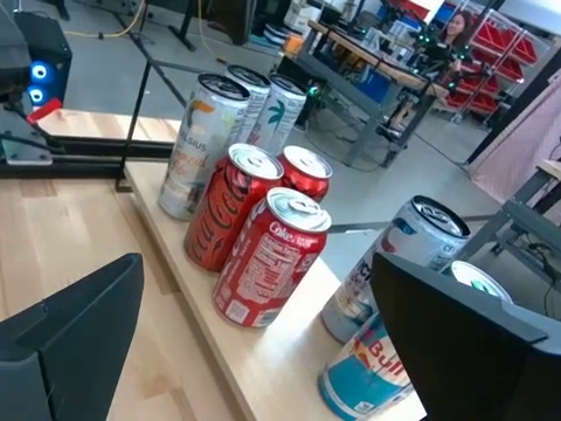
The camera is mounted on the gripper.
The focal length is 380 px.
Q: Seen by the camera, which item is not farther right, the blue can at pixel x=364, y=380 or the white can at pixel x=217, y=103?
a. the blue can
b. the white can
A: b
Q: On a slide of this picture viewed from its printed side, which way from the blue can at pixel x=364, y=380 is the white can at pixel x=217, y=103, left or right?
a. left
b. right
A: a
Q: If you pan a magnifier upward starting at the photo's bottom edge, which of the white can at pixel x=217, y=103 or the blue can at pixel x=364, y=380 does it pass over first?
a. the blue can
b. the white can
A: a
